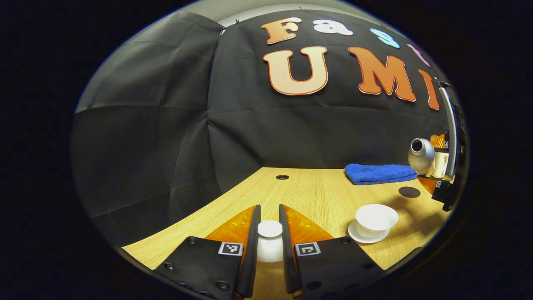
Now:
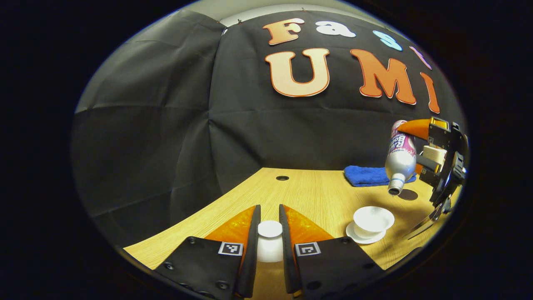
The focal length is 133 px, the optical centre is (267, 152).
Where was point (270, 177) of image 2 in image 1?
[270, 176]
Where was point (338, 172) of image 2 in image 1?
[339, 171]
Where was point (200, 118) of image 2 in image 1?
[198, 118]
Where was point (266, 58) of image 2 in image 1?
[264, 57]
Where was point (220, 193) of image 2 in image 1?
[219, 193]
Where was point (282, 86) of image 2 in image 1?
[280, 84]
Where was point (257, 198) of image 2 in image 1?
[256, 197]
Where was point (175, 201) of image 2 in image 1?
[174, 202]
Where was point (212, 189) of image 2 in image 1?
[212, 189]
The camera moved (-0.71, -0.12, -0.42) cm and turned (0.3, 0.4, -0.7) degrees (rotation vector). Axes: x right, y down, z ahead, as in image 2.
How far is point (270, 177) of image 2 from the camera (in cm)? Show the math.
In image 1: (270, 176)
Lens distortion: small
Without the rotation = (270, 176) rotated by (-0.3, -0.4, 0.7) degrees = (269, 177)
Disparity in x = 269 - 270 = -1 px, too small to triangulate
Depth ~ 56.4 cm
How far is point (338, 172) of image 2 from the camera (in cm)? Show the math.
In image 1: (339, 171)
Lens distortion: too large to triangulate
Depth ~ 56.8 cm
